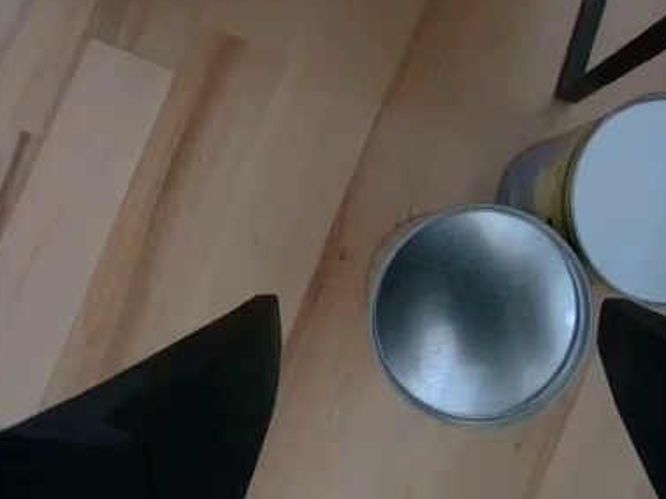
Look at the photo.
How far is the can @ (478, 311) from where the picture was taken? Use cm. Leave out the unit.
17.1
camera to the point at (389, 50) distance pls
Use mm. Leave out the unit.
262
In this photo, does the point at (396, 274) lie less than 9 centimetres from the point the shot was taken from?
no
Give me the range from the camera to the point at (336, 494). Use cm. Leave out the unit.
26.9
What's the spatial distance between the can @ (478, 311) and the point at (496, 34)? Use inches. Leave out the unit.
6.0
